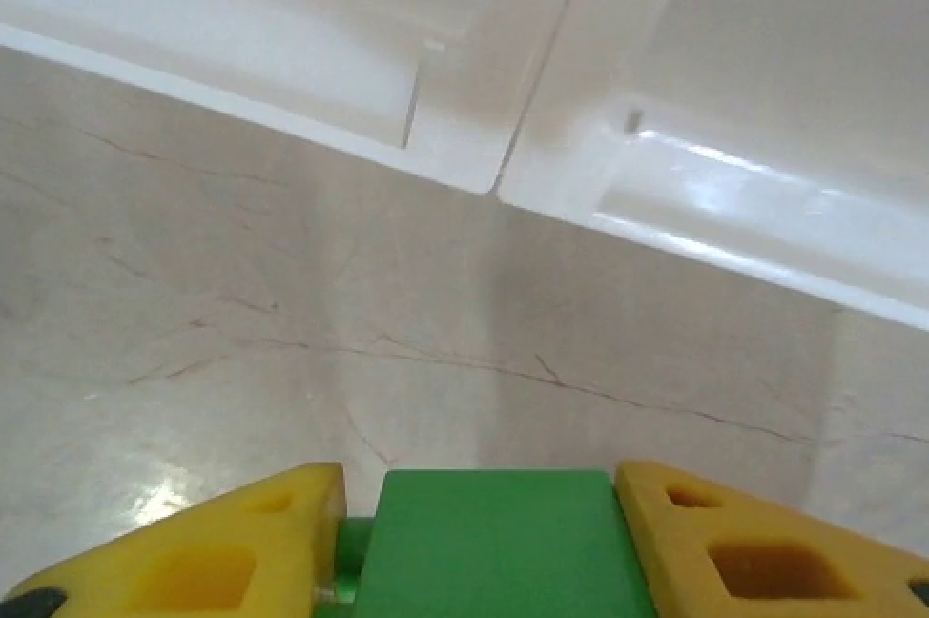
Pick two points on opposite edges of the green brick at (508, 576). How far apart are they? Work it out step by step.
Actual span ≈ 2.9 cm
Edge pixels: (363, 576), (641, 576)
Apparent span = 641 - 363 = 278 px
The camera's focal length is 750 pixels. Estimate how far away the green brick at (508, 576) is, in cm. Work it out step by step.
Depth = focal length · actual span / apparent span = 750 · 2.9 / 278 = 7.8 cm
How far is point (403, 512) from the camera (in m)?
0.087
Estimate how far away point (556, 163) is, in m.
0.112
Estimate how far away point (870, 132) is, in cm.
15.1
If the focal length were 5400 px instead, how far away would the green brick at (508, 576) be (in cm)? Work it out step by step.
Depth = focal length · actual span / apparent span = 5400 · 2.9 / 278 = 56.3 cm
